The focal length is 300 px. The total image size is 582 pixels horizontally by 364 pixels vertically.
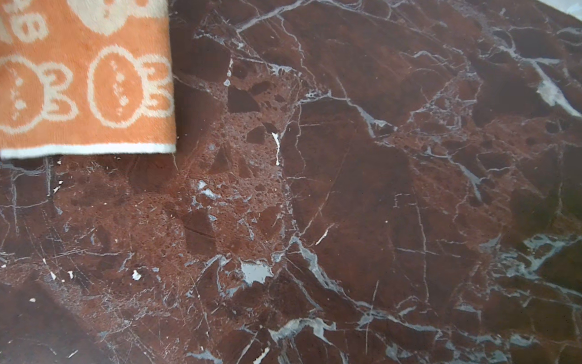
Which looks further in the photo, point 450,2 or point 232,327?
point 450,2

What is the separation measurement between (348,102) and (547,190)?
16.2 cm

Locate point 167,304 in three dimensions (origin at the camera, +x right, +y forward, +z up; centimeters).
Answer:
(-7.9, 18.2, -7.3)

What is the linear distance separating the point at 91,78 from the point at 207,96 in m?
0.084

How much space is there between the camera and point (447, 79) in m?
0.294

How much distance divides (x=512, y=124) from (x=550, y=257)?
0.104 m

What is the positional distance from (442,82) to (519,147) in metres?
0.078

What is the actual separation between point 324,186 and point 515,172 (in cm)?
15.1

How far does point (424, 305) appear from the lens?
209 mm

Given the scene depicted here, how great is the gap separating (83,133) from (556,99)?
0.382 meters

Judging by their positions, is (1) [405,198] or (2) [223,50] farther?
(2) [223,50]

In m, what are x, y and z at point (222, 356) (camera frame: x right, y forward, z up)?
(-0.042, 0.175, -0.100)

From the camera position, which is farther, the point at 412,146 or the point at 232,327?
the point at 412,146

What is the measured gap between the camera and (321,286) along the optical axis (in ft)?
0.665

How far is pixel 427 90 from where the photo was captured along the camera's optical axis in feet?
0.938

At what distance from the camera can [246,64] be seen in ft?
0.886

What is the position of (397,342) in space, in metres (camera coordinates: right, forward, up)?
(0.066, 0.196, -0.096)

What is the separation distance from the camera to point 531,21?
33.8 centimetres

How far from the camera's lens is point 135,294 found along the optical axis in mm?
181

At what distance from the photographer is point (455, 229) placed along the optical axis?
0.236 meters

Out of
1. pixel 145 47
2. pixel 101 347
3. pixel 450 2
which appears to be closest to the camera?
pixel 101 347

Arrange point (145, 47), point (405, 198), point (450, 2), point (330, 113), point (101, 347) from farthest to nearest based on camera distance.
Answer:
point (450, 2)
point (330, 113)
point (405, 198)
point (145, 47)
point (101, 347)

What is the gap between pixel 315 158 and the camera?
0.242 m
